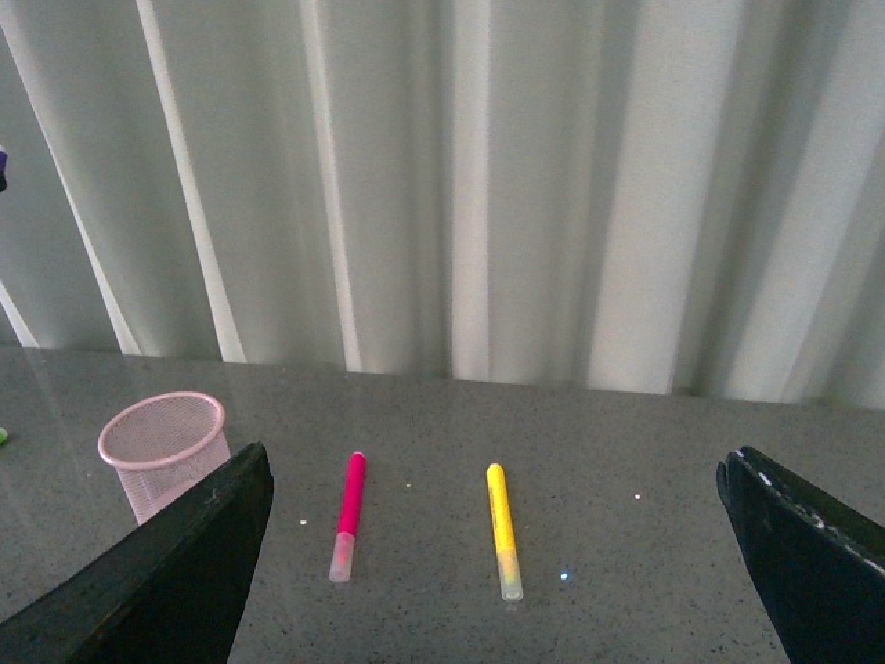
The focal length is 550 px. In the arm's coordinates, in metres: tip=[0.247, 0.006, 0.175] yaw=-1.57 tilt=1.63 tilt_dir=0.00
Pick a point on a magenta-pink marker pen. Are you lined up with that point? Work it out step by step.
Magenta-pink marker pen: at (350, 531)
Where the gripper would land if lowered straight down: below the picture
Gap right in the picture ~ -0.091 m
Gap up in the picture ~ 0.249 m
Picture right, in the arm's axes = (cos(yaw), sin(yaw)) = (cos(-1.57), sin(-1.57)) = (0.001, -1.000)
Picture up, in the arm's axes = (-sin(yaw), cos(yaw)) = (1.000, 0.001)
Move = gap right * picture right + gap up * picture up = -0.091 * (0.001, -1.000) + 0.249 * (1.000, 0.001) = (0.249, 0.091) m
Target = tip + move = (0.247, 0.006) + (0.249, 0.091) = (0.496, 0.097) m
Length of the move = sqrt(0.249**2 + 0.091**2) = 0.265 m
Lined up (within 0.02 m)? 0.265 >= 0.02, so no
